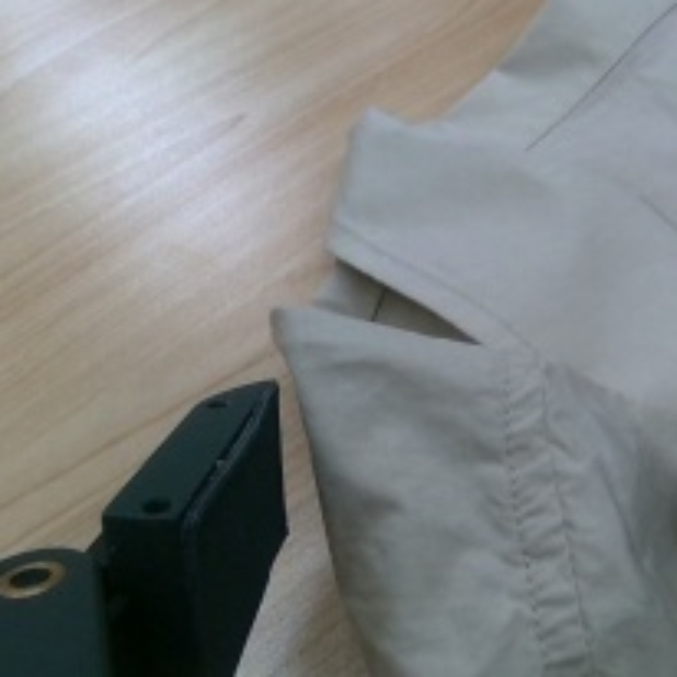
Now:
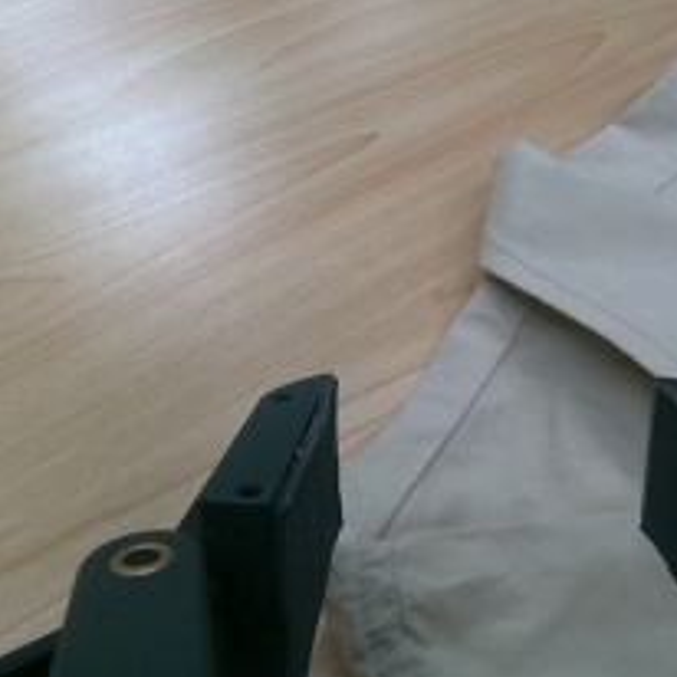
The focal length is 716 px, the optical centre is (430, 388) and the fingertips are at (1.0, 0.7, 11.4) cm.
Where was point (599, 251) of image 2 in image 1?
[439, 215]
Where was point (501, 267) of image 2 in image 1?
[341, 248]
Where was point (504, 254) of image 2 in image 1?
[345, 233]
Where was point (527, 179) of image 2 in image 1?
[372, 148]
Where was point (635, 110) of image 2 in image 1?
[516, 51]
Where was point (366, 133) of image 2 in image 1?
[235, 114]
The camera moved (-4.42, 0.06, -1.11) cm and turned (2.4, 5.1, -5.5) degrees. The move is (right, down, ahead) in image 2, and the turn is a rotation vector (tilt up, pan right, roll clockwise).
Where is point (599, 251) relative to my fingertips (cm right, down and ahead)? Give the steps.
Same point in image 1: (439, 215)
Lens distortion: small
Without the rotation = (439, 215) rotated by (-2.4, -5.1, 5.5) degrees = (390, 245)
Shift in x = 390 - 599 = -209 px
Pixels from centre = 390 - 430 = -40 px
Depth = (focal length · move right - pixels from centre · move ahead) / shift = (716 · (-4.42) - (-40) · (-1.11)) / (-209) = (-3164.72 - 44.4) / (-209) = -3209.12 / (-209) = 15.4 cm
Right of the camera = (x - centre x) · depth / focal length = (599 - 430) · 15.4 / 716 = 3.6 cm
Down from the camera = (y - centre y) · depth / focal length = (251 - 388) · 15.4 / 716 = -2.9 cm
Offset = (right, down, depth) - fingertips = (3.6, -2.9, 15.4) - (1.0, 0.7, 11.4) = (2.6, -3.6, 4.0) cm
If I closed now, would that point be between the fingertips? no
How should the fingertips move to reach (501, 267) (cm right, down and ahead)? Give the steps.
Same point in image 1: (341, 248)
Lens distortion: small
Without the rotation = (341, 248) rotated by (-2.4, -5.1, 5.5) degrees = (289, 266)
Shift in x = 289 - 501 = -212 px
Pixels from centre = 289 - 430 = -141 px
Depth = (focal length · move right - pixels from centre · move ahead) / shift = (716 · (-4.42) - (-141) · (-1.11)) / (-212) = (-3164.72 - 156.51) / (-212) = -3321.23 / (-212) = 15.7 cm
Right of the camera = (x - centre x) · depth / focal length = (501 - 430) · 15.7 / 716 = 1.6 cm
Down from the camera = (y - centre y) · depth / focal length = (267 - 388) · 15.7 / 716 = -2.7 cm
Offset = (right, down, depth) - fingertips = (1.6, -2.7, 15.7) - (1.0, 0.7, 11.4) = (0.6, -3.4, 4.3) cm
If I closed now, would that point be between the fingertips? no
